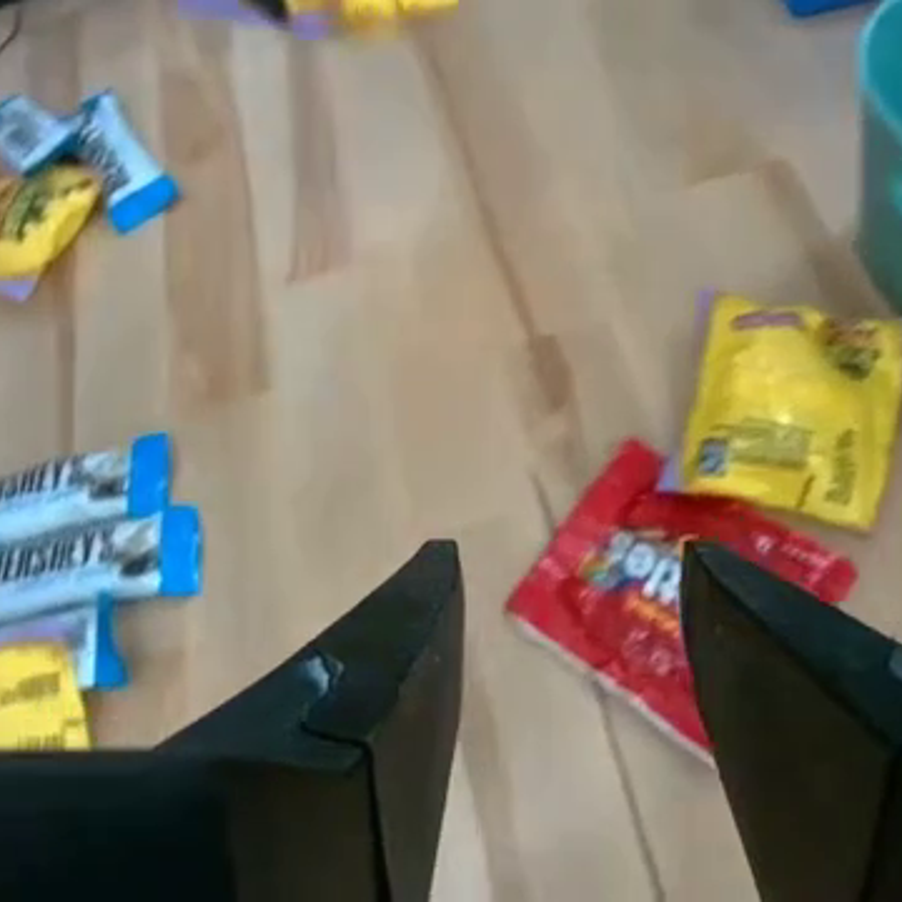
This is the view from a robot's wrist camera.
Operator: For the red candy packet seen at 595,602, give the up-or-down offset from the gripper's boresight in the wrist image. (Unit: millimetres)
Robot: 79 mm down
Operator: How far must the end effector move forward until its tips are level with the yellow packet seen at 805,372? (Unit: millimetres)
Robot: 155 mm
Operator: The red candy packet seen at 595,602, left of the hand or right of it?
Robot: right
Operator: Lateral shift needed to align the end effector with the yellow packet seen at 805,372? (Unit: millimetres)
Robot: 82 mm right
